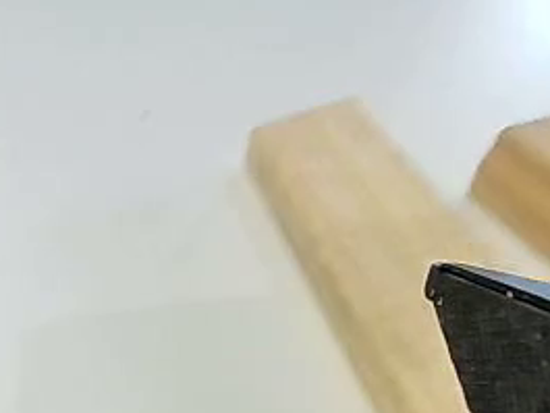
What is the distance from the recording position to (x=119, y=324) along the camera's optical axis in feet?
0.504

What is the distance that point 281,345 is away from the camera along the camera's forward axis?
0.157m

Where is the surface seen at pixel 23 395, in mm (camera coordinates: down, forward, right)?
(44, 135, -57)

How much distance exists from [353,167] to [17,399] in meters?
0.112

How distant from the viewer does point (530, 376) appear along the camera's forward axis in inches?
3.17

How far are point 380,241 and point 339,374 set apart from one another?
0.036 meters

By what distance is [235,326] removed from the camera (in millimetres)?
159

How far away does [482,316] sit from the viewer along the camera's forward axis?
88 mm

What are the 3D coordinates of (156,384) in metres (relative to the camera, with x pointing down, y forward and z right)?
(0.042, 0.143, -0.027)

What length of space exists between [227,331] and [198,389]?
0.018 metres

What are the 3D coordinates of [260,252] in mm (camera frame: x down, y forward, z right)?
(13, 180, -4)

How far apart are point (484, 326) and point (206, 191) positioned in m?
0.121

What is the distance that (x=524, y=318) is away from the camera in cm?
8.1

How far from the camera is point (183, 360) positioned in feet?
0.490

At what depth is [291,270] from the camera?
179 millimetres

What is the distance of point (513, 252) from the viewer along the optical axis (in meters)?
0.199

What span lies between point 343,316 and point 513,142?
81mm
